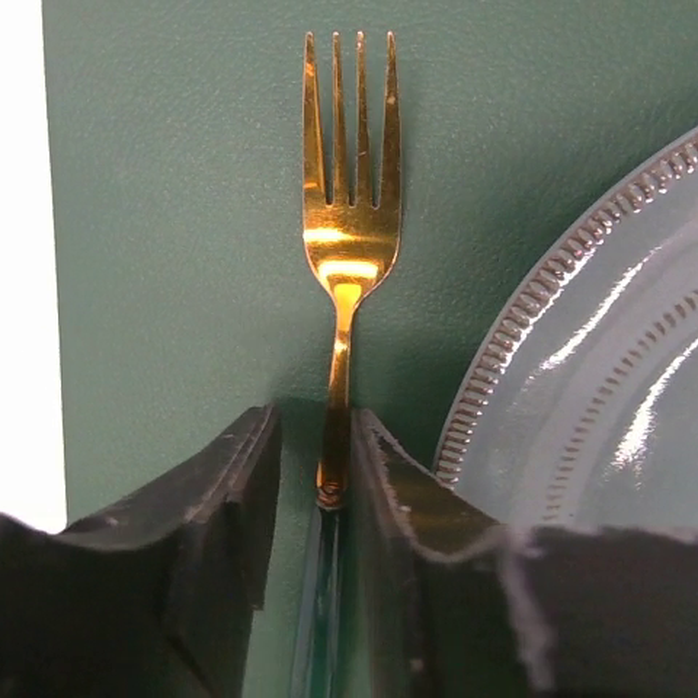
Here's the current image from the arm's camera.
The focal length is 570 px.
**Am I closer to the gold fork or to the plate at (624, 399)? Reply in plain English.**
The nearer one: the gold fork.

